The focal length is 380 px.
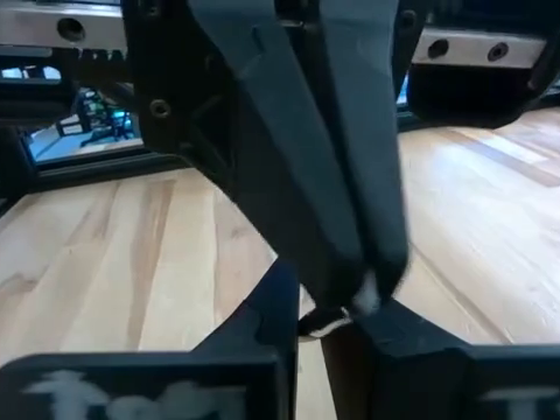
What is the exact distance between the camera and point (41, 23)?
9.1cm

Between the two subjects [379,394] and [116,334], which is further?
[116,334]

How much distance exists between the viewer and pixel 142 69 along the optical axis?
0.088m

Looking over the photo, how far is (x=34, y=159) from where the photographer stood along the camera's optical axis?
0.453 meters

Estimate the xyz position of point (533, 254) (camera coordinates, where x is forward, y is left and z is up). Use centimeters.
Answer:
(24.6, -16.4, -2.9)

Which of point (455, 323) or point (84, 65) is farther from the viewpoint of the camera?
point (455, 323)

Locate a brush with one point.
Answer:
(328, 320)

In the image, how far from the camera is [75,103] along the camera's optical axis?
0.116 m

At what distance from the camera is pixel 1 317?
251 mm

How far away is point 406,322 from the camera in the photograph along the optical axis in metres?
0.067

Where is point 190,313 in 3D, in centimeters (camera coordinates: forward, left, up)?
(23.5, 5.5, -6.4)

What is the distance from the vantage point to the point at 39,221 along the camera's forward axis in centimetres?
38.2

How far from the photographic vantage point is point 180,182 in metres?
0.430

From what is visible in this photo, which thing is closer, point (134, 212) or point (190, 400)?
point (190, 400)

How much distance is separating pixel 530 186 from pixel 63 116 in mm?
353

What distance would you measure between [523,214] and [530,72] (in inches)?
7.91

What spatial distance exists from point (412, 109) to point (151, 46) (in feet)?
0.312

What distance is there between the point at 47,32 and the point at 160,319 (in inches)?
7.06
